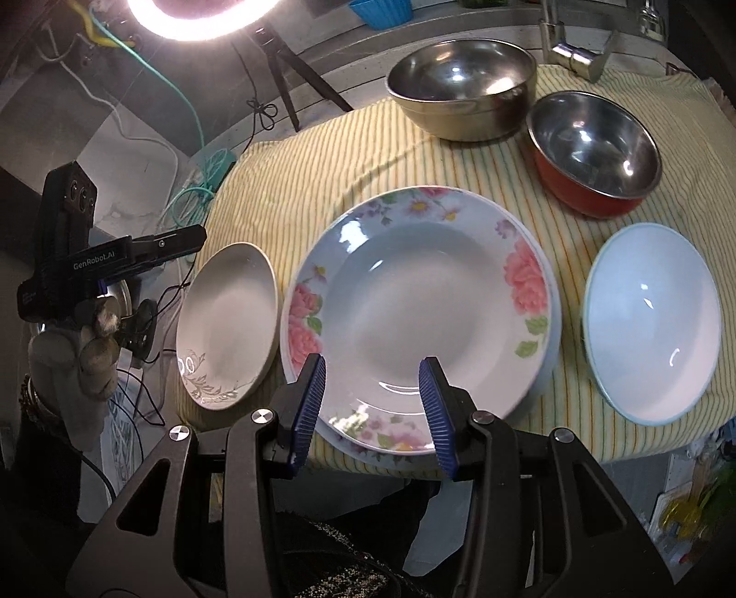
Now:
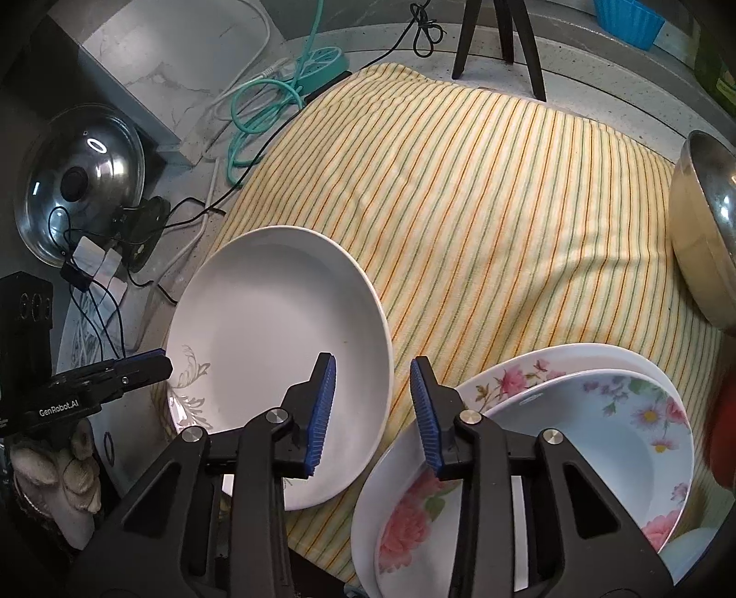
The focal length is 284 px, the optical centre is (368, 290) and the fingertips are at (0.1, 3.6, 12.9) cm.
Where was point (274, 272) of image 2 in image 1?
[224, 280]
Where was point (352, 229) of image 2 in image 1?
[254, 240]
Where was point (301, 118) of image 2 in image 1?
[215, 202]
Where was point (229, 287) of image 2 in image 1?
[203, 303]
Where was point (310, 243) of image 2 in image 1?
[237, 250]
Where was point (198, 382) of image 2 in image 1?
[200, 367]
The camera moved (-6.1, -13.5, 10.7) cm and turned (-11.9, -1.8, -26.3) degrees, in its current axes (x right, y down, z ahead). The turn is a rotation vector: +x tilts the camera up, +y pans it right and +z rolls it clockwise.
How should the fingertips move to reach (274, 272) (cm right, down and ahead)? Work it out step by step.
Same point in image 1: (224, 280)
Lens distortion: too large to triangulate
Estimated depth ~ 19.0 cm
Right of the camera ~ -6.5 cm
Down from the camera ~ -1.3 cm
From the fingertips = (right, down, depth) - fingertips = (-6.5, -1.3, 19.0) - (0.1, 3.6, 12.9) = (-6.6, -4.9, 6.1) cm
Is that point where the fingertips would close? no
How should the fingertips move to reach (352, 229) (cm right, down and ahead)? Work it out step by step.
Same point in image 1: (254, 240)
Lens distortion: too large to triangulate
Estimated depth ~ 19.1 cm
Right of the camera = (x - centre x) * depth / focal length = (352 - 368) * 19.1 / 284 = -1.1 cm
Down from the camera = (y - centre y) * depth / focal length = (229 - 290) * 19.1 / 284 = -4.1 cm
From the fingertips = (right, down, depth) - fingertips = (-1.1, -4.1, 19.1) - (0.1, 3.6, 12.9) = (-1.2, -7.7, 6.2) cm
Is that point where the fingertips would close? no
